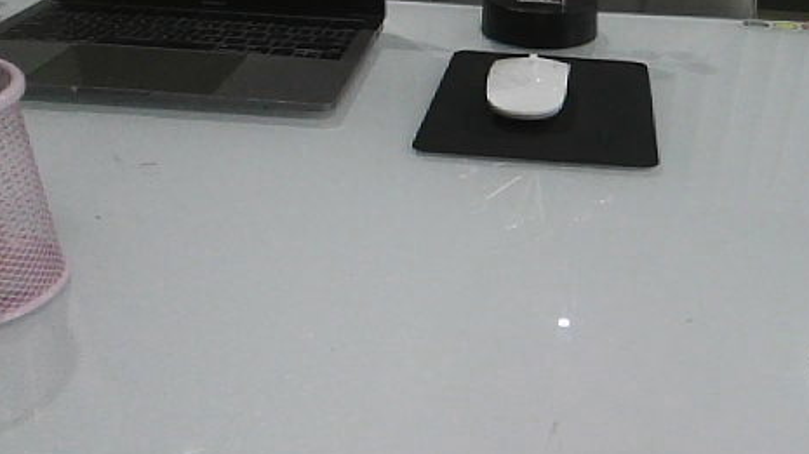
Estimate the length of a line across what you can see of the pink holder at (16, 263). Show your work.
True size ≈ 10.9 cm
Opposite edges: (18, 70), (18, 315)
Size in the image = 315 - 70 = 245 px
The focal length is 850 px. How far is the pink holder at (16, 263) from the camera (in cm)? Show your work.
Depth = focal length × true size / size in the image = 850 × 10.9 / 245 = 37.8 cm
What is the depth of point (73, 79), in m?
0.615
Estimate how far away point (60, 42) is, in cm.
67.8
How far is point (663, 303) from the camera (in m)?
0.430
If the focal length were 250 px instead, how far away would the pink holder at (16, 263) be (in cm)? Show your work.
Depth = focal length × true size / size in the image = 250 × 10.9 / 245 = 11.1 cm
